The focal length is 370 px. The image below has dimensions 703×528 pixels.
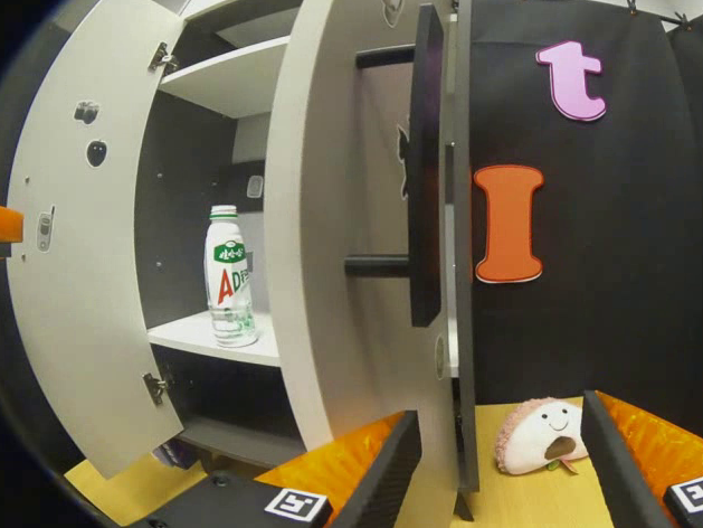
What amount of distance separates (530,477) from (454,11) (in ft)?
2.848

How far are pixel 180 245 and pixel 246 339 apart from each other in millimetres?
287

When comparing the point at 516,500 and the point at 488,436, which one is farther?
the point at 488,436

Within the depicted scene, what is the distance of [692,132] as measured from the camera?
1.959ft

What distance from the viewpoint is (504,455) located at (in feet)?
1.721

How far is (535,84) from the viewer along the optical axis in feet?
2.466

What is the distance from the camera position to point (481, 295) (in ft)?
2.729

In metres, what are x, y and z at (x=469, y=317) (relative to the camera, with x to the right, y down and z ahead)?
(0.118, 0.062, 0.343)

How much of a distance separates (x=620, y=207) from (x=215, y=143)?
1.003m

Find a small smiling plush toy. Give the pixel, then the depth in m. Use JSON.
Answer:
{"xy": [545, 436], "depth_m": 0.499}

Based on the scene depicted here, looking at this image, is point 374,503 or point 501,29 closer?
point 374,503

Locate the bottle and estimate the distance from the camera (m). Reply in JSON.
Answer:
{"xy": [228, 276], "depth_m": 0.472}

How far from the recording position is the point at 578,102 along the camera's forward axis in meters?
0.722

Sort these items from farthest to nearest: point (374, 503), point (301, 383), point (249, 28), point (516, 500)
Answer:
point (249, 28) → point (516, 500) → point (301, 383) → point (374, 503)

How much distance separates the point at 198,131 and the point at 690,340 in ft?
4.506

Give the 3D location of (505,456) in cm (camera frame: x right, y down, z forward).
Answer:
(24.2, 40.6, 52.2)

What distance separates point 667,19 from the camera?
56.8cm

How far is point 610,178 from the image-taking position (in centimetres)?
71.2

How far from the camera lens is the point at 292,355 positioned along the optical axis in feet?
0.420
